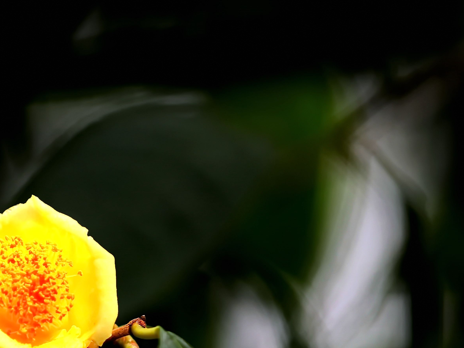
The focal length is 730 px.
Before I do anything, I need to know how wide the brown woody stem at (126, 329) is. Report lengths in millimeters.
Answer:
3 mm
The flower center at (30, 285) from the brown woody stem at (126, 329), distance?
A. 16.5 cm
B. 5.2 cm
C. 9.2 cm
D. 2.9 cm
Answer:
D. 2.9 cm
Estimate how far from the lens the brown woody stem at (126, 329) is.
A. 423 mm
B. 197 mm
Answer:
B. 197 mm
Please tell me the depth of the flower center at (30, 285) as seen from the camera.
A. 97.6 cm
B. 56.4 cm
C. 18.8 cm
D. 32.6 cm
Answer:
C. 18.8 cm
